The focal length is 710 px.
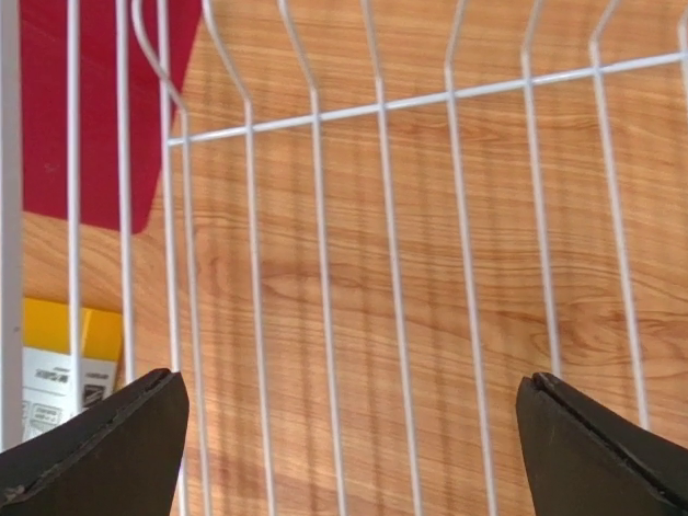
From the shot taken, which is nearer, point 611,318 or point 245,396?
point 611,318

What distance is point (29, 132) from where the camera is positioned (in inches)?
15.05

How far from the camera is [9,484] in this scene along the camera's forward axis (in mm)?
86

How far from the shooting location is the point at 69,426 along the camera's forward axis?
0.360 ft

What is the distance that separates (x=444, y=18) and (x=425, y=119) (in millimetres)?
49

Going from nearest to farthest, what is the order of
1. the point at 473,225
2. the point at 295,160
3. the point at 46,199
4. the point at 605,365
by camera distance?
the point at 605,365, the point at 473,225, the point at 295,160, the point at 46,199

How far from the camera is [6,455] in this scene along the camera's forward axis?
0.098 m

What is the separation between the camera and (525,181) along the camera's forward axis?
309 mm

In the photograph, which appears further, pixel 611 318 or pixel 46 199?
pixel 46 199

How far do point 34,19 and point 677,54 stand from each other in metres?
0.324

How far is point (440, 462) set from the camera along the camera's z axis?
297 mm

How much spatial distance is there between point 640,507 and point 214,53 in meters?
0.324

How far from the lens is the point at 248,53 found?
35.7cm

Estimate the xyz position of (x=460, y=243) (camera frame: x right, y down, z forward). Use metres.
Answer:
(0.051, -0.006, 0.312)

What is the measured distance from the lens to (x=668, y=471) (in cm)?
8.7

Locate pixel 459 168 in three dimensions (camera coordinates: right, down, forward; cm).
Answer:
(5.1, -3.9, 31.7)

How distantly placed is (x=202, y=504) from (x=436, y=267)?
154mm

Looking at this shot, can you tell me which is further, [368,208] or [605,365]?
[368,208]

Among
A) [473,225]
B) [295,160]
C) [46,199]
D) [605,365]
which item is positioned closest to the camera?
[605,365]

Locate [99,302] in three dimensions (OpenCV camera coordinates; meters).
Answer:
(-0.123, 0.023, 0.354)

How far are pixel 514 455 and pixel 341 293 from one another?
10.3cm

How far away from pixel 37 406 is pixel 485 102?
0.250 metres

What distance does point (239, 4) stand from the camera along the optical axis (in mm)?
363
